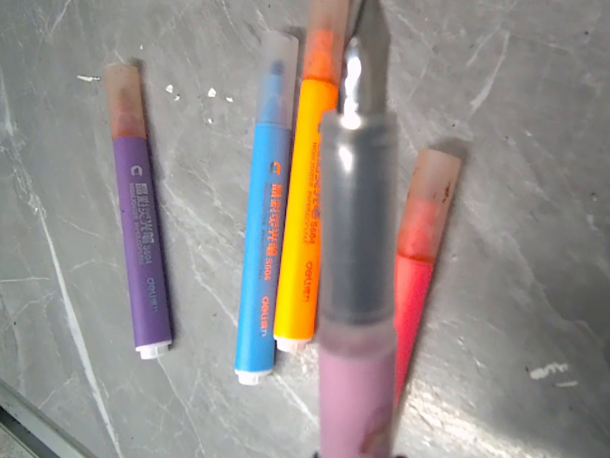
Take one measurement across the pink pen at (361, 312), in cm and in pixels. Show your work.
Physical size ≈ 1.2 cm
Opposite edges: (319, 312), (394, 312)
Size in the image = 394 - 319 = 75 px
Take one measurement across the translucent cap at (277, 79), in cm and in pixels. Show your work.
Physical size ≈ 3.7 cm
Opposite edges: (274, 125), (281, 32)
Size in the image = sqrt((281 - 274)^2 + (125 - 32)^2) = 93 px
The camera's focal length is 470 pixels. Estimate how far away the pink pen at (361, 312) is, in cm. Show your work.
Depth = focal length * physical size / size in the image = 470 * 1.2 / 75 = 7.5 cm
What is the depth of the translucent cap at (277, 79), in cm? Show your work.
Depth = focal length * physical size / size in the image = 470 * 3.7 / 93 = 18.7 cm
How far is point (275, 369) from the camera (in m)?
0.196
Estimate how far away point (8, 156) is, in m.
0.285
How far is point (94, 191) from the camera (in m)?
0.251
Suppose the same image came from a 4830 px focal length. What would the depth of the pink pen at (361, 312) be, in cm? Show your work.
Depth = focal length * physical size / size in the image = 4830 * 1.2 / 75 = 77.3 cm
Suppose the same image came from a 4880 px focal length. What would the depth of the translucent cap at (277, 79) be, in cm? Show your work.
Depth = focal length * physical size / size in the image = 4880 * 3.7 / 93 = 194.2 cm
